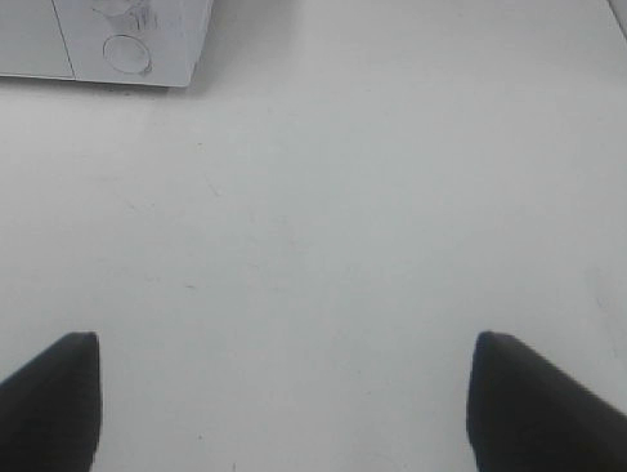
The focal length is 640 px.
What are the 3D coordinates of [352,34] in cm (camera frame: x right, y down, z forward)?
(3.6, -18.9, 59.9)

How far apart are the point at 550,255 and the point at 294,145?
0.20 meters

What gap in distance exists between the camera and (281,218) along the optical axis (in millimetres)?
456

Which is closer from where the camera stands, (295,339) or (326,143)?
(295,339)

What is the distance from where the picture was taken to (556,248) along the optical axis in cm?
45.7

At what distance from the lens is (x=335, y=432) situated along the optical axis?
366mm

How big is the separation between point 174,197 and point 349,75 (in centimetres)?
20.0

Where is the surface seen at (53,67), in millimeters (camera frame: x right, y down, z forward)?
(-205, -133, 499)

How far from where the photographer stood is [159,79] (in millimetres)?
505

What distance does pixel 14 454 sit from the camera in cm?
8.3

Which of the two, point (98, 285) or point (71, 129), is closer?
point (98, 285)

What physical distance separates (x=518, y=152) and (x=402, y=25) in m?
0.18

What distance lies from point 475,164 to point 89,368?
1.420ft

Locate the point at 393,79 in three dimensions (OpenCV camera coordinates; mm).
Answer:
(70, -137, 561)

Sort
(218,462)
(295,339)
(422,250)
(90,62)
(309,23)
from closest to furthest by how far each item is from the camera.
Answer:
(218,462), (295,339), (422,250), (90,62), (309,23)

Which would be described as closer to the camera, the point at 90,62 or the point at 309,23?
the point at 90,62

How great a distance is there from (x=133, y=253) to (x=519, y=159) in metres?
0.30

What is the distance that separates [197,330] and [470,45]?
14.86 inches

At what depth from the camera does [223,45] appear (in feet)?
1.89

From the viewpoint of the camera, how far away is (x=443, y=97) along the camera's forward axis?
1.808 feet

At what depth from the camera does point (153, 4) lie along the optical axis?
451 millimetres

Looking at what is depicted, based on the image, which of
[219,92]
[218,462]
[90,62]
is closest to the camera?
[218,462]

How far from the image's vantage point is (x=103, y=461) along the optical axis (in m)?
0.35
